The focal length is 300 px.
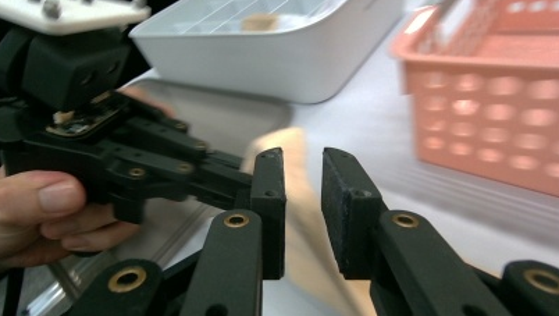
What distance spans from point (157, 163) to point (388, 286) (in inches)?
4.74

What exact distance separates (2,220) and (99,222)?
1.75 inches

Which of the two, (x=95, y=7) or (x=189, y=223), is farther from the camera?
(x=189, y=223)

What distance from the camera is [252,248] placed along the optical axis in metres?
0.062

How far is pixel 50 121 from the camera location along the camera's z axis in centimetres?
16.1

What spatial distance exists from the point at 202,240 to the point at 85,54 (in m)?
0.135

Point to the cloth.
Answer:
(291, 173)

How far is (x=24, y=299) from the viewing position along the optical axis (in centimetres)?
21.5

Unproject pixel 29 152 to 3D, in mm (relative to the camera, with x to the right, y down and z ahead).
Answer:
(-127, -3, 152)

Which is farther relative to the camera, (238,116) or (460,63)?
(238,116)

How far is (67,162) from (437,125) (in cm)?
20.4

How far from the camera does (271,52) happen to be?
0.875 feet

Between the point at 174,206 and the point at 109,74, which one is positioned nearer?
the point at 109,74

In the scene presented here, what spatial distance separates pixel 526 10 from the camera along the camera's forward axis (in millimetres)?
269

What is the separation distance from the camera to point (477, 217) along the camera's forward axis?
169 mm

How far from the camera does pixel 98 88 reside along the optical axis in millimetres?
168

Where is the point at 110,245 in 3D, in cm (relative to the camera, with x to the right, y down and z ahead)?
(-11.1, 5.8, 19.6)

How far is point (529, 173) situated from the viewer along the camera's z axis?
0.163m
